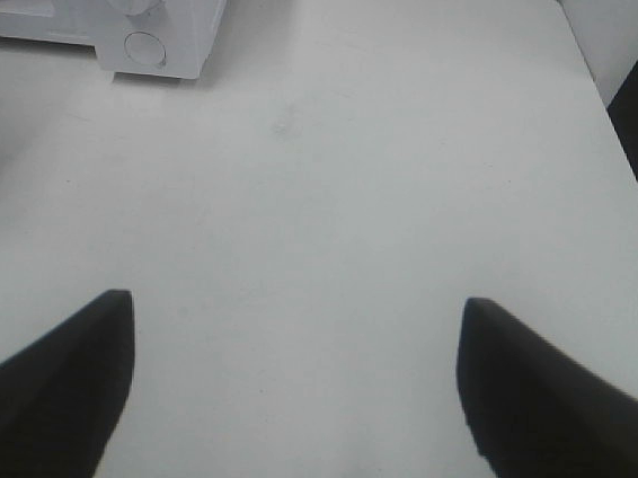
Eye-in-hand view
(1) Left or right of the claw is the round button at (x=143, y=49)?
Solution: For alignment with the round button at (x=143, y=49), the direction of travel is left.
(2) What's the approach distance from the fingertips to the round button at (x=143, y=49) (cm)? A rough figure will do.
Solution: Along the tool axis, the round button at (x=143, y=49) sits beyond the tool tip by 41 centimeters.
